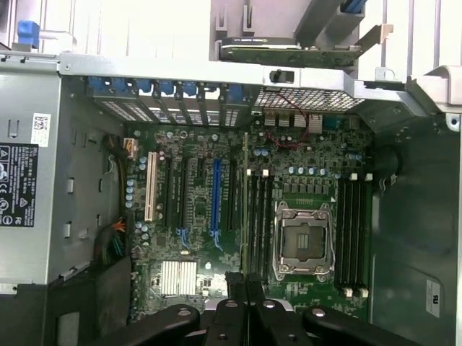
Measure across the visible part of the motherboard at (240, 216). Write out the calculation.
Real span ≈ 30.1 cm
Endpoints: (134, 217), (367, 216)
Apparent span = √((367 - 134)² + (217 - 216)²) = 233 px
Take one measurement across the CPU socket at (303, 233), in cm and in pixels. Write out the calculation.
Real span ≈ 8.2 cm
Endpoints: (303, 210), (303, 274)
Apparent span = 274 - 210 = 64 px
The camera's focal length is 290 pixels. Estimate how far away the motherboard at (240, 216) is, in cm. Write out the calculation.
Distance from the camera = focal length · real span / apparent span = 290 · 30.1 / 233 = 37.5 cm
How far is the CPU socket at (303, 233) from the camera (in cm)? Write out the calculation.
Distance from the camera = focal length · real span / apparent span = 290 · 8.2 / 64 = 37.2 cm
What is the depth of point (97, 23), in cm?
38.8
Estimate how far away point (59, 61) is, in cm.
21.9
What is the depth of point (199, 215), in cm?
36.5
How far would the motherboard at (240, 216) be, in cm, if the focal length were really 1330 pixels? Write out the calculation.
Distance from the camera = focal length · real span / apparent span = 1330 · 30.1 / 233 = 171.8 cm
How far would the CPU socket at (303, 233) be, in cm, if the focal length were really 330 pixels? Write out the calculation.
Distance from the camera = focal length · real span / apparent span = 330 · 8.2 / 64 = 42.3 cm
